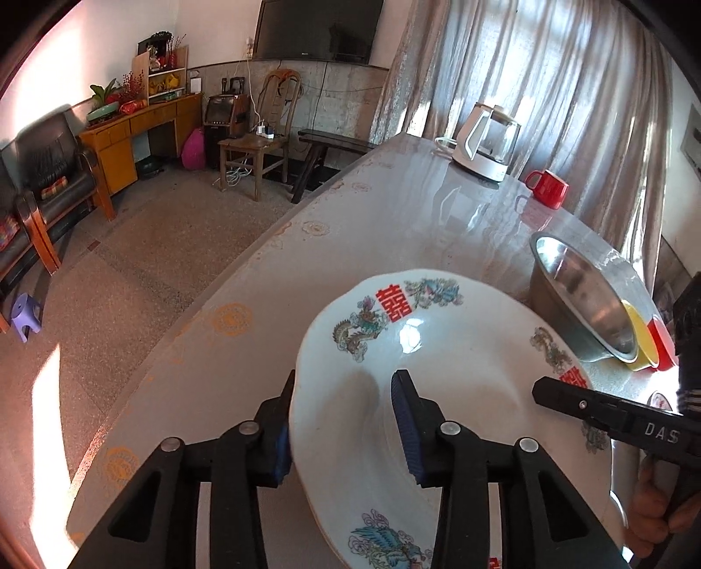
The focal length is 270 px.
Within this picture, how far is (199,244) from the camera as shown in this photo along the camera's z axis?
1.348 m

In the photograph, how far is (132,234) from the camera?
130.6cm

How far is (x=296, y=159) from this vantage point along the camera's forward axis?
1.871 m

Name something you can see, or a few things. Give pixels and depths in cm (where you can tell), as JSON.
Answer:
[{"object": "table", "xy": [350, 244], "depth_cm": 23.4}, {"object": "steel bowl", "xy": [582, 306]}, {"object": "red bowl", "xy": [663, 345]}, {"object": "red mug", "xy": [549, 187], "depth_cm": 49.9}, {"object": "yellow bowl", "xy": [639, 337]}, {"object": "white plate", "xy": [460, 372], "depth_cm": 15.5}]

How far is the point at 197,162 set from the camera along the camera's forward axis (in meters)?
1.855

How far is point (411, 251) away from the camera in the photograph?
0.245 meters

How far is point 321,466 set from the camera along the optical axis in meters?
0.078

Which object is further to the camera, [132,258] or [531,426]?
[132,258]

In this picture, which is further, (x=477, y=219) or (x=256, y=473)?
(x=477, y=219)

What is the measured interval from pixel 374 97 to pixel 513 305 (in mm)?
1904

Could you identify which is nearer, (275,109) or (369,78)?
(369,78)

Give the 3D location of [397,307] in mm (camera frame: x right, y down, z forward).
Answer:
(28, 1, 157)

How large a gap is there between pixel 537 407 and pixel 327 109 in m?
2.127

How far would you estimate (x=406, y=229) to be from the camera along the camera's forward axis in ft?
0.884

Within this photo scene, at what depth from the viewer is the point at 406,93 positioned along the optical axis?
4.265 feet

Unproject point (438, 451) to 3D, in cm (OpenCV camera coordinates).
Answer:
(2.7, 4.3, 6.9)

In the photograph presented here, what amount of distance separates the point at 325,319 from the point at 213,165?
8.251 ft

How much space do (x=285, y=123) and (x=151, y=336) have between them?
1722 mm
